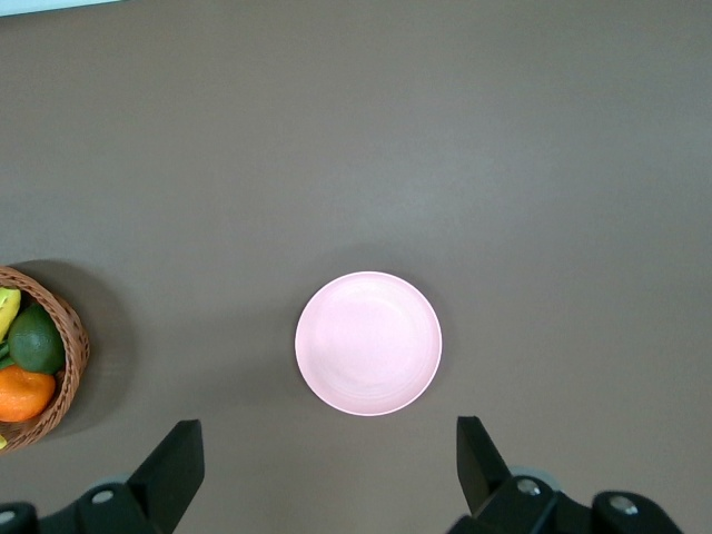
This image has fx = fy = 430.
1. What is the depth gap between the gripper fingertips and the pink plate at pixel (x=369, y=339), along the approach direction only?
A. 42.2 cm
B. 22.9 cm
A
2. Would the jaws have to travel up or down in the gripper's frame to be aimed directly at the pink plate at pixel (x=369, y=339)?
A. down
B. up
A
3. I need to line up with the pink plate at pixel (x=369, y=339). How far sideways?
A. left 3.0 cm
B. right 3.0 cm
B
